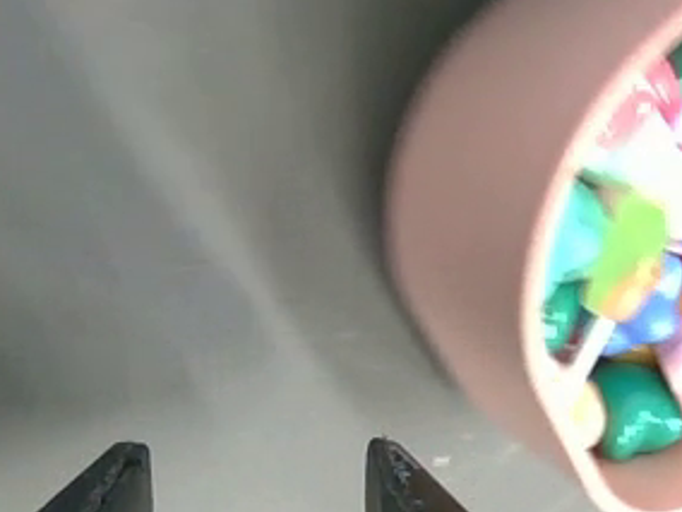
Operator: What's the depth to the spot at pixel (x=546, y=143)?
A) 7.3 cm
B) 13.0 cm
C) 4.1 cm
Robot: B
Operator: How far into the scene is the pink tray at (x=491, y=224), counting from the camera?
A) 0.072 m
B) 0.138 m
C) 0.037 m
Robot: B
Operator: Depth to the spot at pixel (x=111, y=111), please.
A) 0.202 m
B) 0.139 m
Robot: B
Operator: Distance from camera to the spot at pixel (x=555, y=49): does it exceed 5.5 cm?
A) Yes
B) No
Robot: A
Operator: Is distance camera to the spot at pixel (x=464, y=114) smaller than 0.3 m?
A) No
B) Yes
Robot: B
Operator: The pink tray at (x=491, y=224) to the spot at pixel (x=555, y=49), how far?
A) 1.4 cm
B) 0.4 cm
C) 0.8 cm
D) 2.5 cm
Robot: D
